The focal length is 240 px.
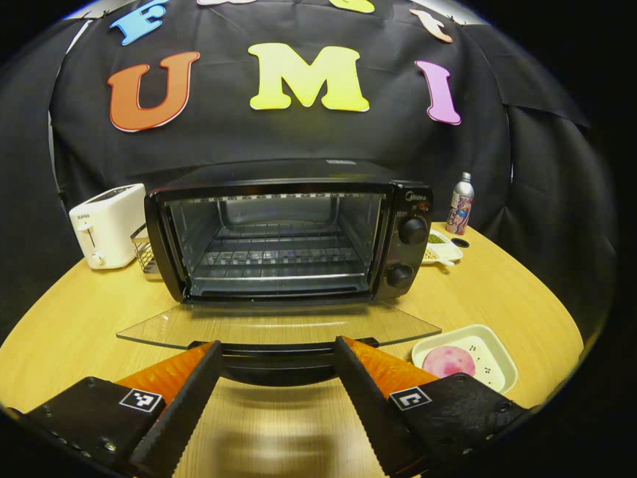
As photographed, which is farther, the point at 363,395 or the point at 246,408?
the point at 246,408

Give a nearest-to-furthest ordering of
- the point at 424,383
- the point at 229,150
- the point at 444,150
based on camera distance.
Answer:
the point at 424,383 < the point at 229,150 < the point at 444,150

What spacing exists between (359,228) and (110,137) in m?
0.71

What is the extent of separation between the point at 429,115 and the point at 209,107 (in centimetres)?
64.0

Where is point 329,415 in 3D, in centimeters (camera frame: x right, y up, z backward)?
(2.0, -18.6, -16.0)

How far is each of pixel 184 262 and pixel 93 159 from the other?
1.945 feet

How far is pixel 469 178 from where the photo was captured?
48.6 centimetres

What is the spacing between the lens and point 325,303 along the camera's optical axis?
29.5cm

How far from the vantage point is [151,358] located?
187 mm

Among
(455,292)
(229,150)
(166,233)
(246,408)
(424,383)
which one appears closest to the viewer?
(424,383)

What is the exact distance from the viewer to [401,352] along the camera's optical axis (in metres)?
0.23

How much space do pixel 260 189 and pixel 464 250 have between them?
475 mm

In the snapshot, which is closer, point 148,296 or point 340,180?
point 340,180

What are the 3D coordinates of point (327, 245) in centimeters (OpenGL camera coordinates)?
(1.5, -1.2, -38.4)

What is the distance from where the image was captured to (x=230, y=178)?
226 millimetres

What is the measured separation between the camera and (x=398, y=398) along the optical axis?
67mm

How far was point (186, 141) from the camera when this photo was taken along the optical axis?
48.2 cm

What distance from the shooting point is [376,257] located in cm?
27.0

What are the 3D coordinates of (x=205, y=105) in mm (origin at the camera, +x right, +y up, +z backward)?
(-274, 404, -461)

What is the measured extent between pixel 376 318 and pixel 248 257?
0.21m

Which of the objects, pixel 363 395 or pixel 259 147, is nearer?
pixel 363 395

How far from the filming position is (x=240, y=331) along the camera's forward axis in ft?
0.83

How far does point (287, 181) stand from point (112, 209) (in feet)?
1.15
